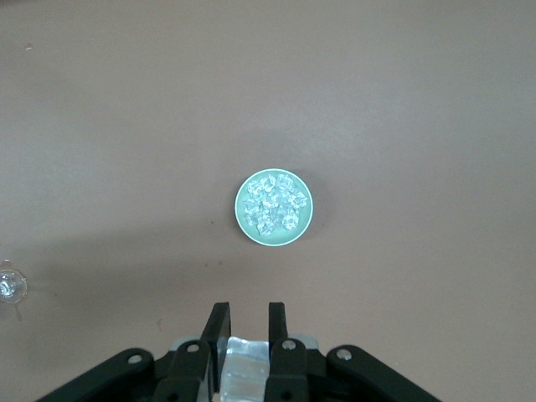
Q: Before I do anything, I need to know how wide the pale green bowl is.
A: 5.4 inches
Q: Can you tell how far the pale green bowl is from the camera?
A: 22.7 inches
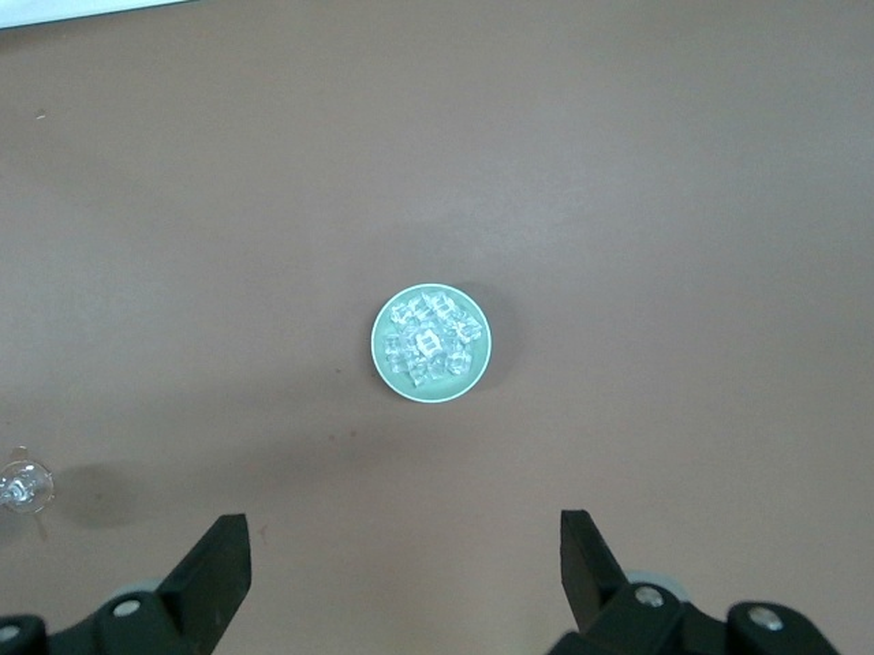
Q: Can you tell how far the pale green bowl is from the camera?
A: 24.0 inches
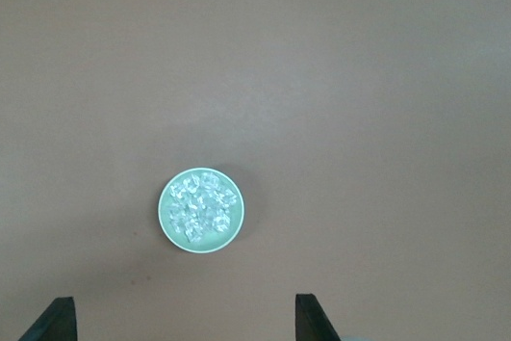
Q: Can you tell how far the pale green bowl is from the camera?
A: 23.6 inches
